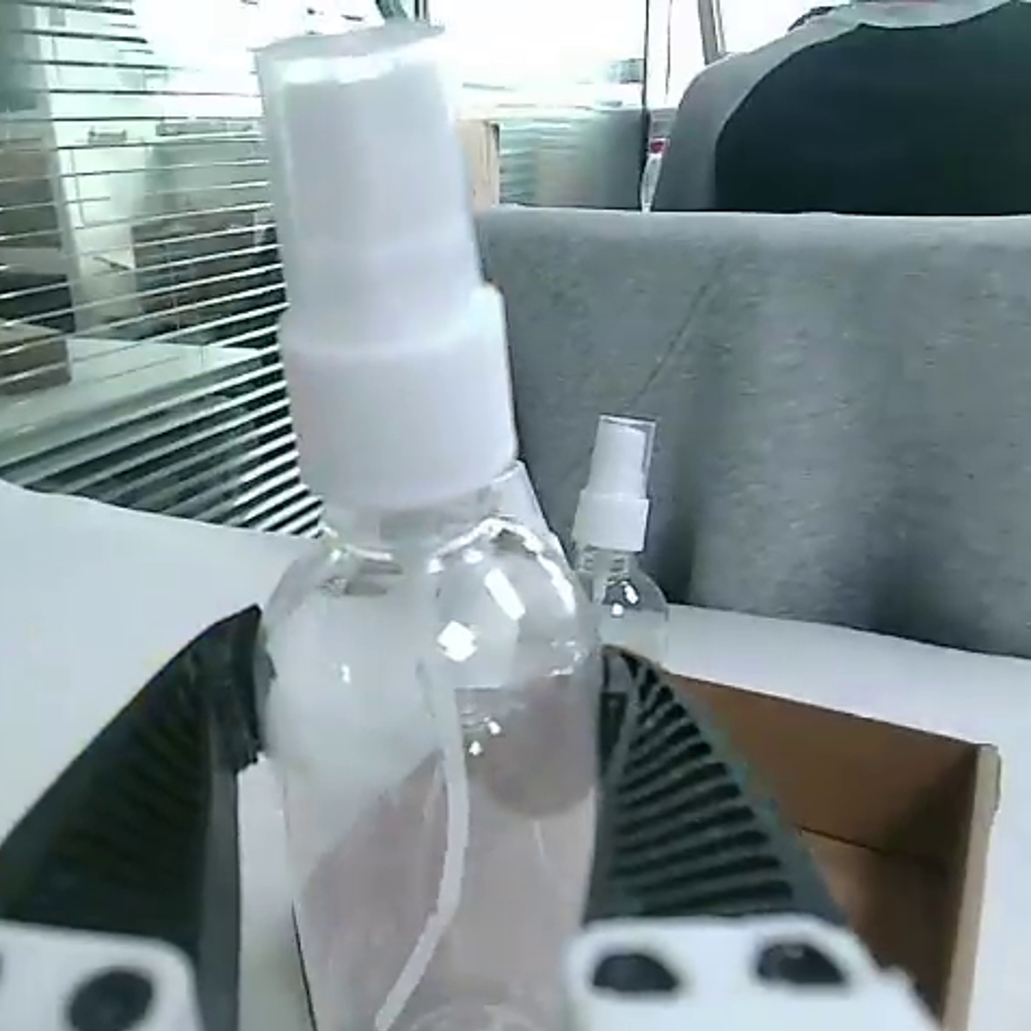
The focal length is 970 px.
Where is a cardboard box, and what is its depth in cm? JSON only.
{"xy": [889, 800], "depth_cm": 32.2}
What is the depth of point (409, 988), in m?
0.130
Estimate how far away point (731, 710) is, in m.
0.341
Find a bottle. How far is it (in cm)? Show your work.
Location: (610, 517)
Endpoints: (576, 544), (645, 538)
Span in the image = √((645 − 576)² + (544 − 538)²) = 69 px
True span ≈ 2.2 cm
Distance = focal length × true span ÷ span in the image = 970 × 2.2 ÷ 69 = 30.9 cm
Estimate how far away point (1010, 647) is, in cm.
44.9
